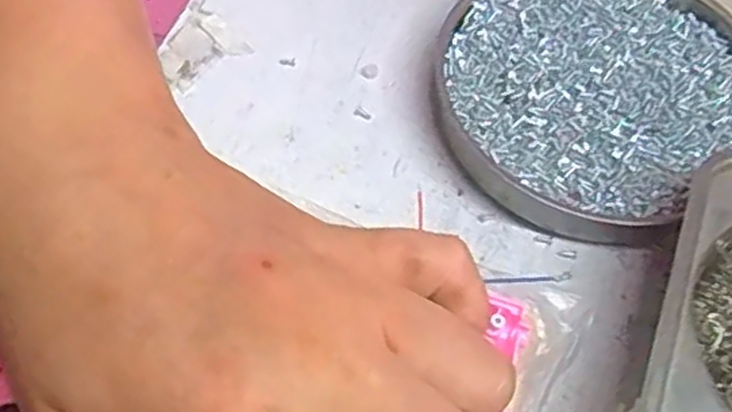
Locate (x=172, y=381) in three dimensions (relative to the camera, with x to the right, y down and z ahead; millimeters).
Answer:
(-38, 35, 151)

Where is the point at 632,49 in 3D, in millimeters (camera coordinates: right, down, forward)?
(116, -68, 352)

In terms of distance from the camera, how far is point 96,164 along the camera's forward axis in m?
0.173

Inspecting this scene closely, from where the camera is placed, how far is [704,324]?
259 mm

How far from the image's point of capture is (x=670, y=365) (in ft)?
0.808

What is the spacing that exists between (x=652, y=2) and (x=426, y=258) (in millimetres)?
223

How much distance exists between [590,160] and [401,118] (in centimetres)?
7.9

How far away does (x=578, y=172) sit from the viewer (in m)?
0.319

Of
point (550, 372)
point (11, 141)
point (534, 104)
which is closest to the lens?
point (11, 141)

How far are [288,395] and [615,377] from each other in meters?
0.172

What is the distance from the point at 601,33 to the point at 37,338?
28.1cm

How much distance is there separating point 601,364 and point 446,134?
107 mm

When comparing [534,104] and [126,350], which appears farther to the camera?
[534,104]

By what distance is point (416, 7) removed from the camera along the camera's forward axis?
0.372m

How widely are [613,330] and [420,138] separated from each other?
108mm

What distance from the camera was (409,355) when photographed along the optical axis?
17.2 cm

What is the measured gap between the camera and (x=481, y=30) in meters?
0.343

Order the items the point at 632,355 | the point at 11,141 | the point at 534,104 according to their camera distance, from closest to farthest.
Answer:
the point at 11,141 → the point at 632,355 → the point at 534,104

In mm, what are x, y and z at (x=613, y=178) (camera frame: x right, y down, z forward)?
(97, -10, 316)

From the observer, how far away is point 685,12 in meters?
0.357

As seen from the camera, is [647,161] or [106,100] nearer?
[106,100]

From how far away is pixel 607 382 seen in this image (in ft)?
0.942

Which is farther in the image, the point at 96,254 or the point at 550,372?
the point at 550,372
